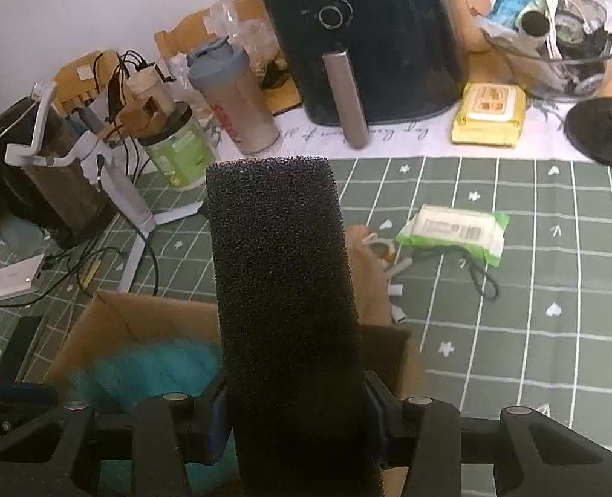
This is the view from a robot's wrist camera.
**I'd like to know which is nearer the camera: the point at x=325, y=456 or the point at x=68, y=321. Tell me briefly.**
The point at x=325, y=456.

**Estimate the distance from the camera to the point at x=494, y=280. Tell me briefly.**
41.6 centimetres from the camera.

**Estimate how far from the lens the point at x=19, y=395 is. Tell me briefly.**
Somewhere near 23.4 centimetres.

